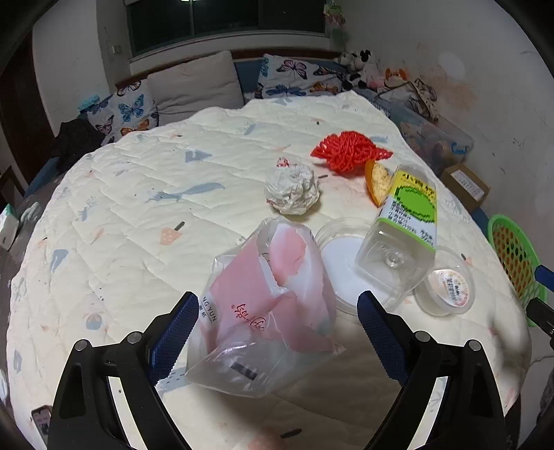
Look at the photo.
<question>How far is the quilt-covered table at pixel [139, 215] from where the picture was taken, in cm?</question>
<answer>22.8</answer>
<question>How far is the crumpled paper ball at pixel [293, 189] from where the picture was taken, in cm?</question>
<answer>18.2</answer>
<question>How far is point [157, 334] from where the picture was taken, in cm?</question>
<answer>6.9</answer>
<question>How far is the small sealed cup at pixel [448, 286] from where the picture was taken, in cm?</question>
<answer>15.7</answer>
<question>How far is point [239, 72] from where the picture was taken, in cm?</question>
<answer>113.9</answer>
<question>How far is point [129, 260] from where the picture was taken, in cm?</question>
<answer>18.8</answer>
